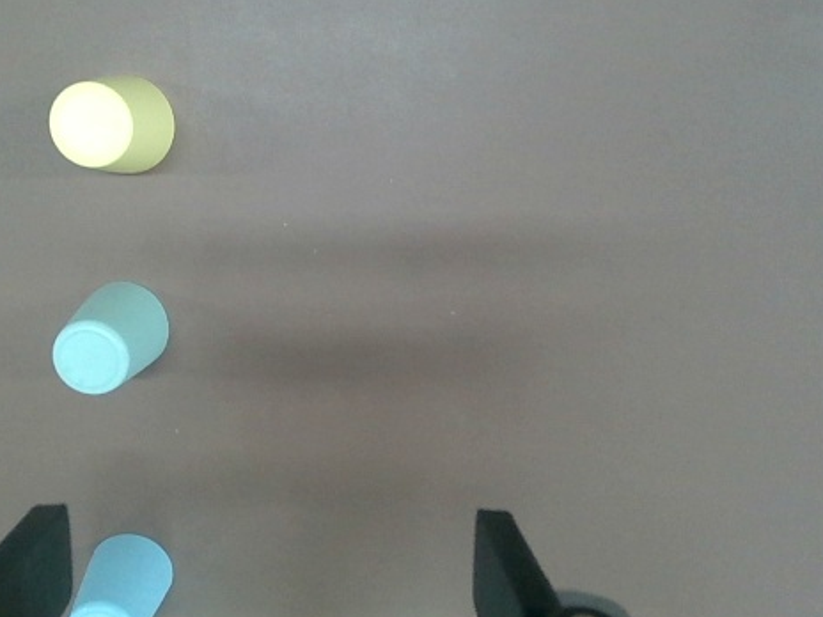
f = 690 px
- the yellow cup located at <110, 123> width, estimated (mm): 62
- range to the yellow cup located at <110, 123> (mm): 456
